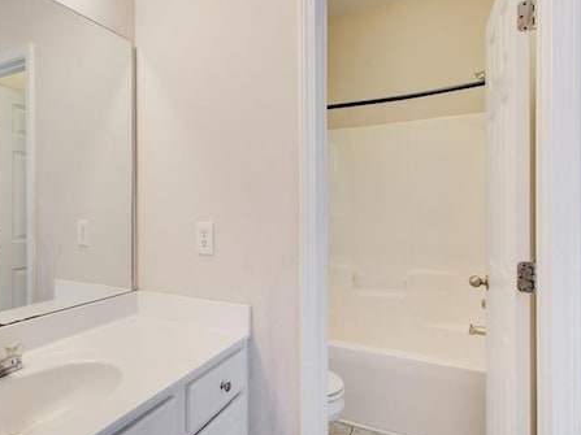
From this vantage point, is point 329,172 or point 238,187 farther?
point 329,172

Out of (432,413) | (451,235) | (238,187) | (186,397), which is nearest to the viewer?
(186,397)

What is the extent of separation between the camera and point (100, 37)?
1239 mm

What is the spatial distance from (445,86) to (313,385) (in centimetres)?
202

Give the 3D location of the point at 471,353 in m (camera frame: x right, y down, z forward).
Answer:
(1.12, 0.85, 2.35)

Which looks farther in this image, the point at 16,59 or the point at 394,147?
the point at 394,147

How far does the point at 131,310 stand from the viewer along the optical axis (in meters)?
1.36

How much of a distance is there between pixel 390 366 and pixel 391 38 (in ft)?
6.75

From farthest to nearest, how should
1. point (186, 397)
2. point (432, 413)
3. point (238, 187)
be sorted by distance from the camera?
point (432, 413)
point (238, 187)
point (186, 397)

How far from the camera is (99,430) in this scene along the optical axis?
663 mm

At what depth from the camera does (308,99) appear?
1089 mm

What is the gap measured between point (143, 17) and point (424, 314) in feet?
7.67

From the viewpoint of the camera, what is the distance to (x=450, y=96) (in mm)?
2269

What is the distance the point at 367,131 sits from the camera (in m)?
2.55

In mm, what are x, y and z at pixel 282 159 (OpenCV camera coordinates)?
(-30, -191, 1141)

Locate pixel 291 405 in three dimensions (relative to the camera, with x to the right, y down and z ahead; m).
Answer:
(0.00, 0.61, 1.16)

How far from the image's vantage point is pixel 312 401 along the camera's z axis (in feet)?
3.68

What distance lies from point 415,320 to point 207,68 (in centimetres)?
207

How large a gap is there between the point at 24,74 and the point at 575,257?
161 cm

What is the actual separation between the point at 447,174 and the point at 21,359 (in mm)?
2375

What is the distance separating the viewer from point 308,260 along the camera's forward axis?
1.10m

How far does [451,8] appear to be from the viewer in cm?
226
